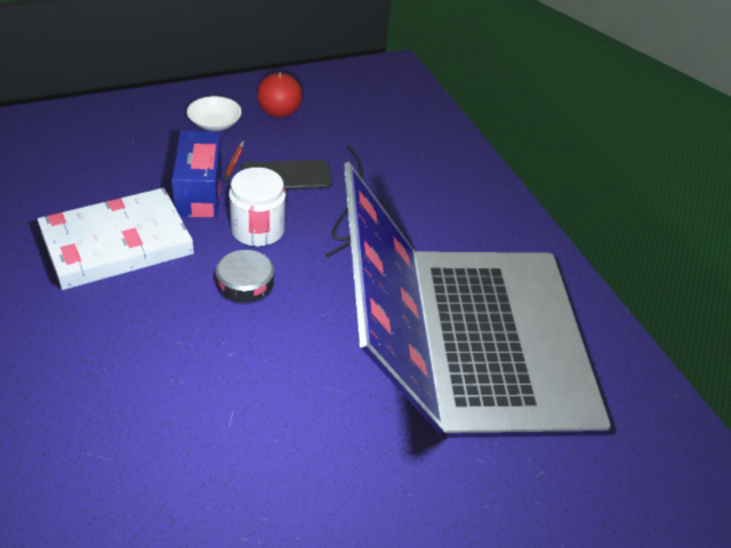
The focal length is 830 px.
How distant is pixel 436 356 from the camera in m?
1.17

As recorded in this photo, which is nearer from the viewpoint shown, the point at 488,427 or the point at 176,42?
the point at 488,427

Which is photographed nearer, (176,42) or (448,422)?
(448,422)

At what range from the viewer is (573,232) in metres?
2.78

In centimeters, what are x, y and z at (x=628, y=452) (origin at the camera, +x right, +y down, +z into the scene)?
(34.6, 23.5, 109.3)

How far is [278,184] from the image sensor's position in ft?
4.18

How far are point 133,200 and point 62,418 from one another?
402mm

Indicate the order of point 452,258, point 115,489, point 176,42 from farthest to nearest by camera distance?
point 176,42
point 452,258
point 115,489

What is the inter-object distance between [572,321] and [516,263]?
13.7 cm

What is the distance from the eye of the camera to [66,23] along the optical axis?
1608 millimetres

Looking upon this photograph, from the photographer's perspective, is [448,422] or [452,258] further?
[452,258]

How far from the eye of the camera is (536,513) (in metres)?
1.02

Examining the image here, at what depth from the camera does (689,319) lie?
8.303 feet

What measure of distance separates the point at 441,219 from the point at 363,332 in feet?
1.59

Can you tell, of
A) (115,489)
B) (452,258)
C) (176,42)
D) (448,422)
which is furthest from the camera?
(176,42)

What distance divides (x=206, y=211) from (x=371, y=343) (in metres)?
0.50

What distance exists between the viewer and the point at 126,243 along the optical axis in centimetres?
125.5

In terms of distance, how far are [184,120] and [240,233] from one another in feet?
1.16

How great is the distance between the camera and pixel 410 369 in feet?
3.45

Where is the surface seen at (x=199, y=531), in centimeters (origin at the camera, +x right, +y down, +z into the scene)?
(-19.3, 29.9, 96.6)

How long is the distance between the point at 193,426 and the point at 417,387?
291 millimetres

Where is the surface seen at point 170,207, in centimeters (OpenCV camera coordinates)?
(-30.9, -10.6, 132.2)

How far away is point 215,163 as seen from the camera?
133.3cm
